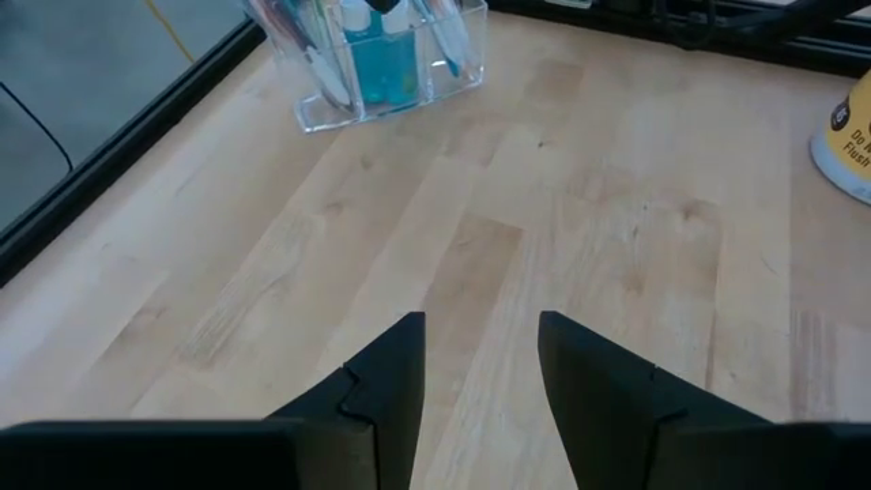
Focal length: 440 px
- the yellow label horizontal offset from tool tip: Right: 30 cm.
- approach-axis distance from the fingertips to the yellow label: 25 cm.
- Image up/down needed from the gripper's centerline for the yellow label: Up.
